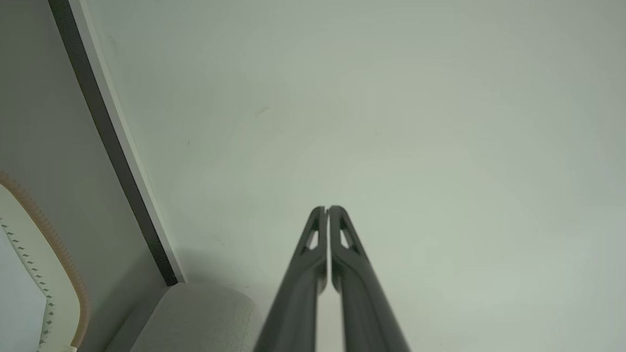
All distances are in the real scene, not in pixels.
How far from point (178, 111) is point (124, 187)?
26.6 centimetres

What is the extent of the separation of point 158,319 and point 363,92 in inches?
26.56

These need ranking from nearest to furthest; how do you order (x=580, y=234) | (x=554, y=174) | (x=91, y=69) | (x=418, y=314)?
(x=91, y=69)
(x=554, y=174)
(x=580, y=234)
(x=418, y=314)

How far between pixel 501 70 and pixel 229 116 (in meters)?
0.556

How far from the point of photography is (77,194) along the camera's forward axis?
0.538 meters

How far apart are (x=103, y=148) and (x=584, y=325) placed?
159.7cm

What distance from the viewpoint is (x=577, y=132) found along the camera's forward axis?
549 millimetres

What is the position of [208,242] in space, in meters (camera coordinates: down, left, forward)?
(0.191, 0.298, 0.747)

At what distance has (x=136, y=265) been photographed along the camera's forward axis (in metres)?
0.705

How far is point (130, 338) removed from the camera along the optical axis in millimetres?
549

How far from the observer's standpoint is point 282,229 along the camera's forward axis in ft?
2.340

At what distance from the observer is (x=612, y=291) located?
75.7 centimetres

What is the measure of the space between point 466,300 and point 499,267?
16.5cm

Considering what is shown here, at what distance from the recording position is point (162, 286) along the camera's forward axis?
0.810 m

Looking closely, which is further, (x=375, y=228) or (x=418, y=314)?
(x=418, y=314)

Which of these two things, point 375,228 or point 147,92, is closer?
point 147,92

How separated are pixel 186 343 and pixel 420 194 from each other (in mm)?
628

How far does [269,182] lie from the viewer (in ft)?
2.115

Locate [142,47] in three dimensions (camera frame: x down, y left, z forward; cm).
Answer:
(-24.6, 32.5, 51.7)

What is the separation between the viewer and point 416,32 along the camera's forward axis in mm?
490

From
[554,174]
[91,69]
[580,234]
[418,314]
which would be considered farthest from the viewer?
[418,314]

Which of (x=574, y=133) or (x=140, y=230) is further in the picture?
(x=140, y=230)

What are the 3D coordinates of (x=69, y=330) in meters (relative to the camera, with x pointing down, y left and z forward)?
(0.227, 0.360, 0.364)
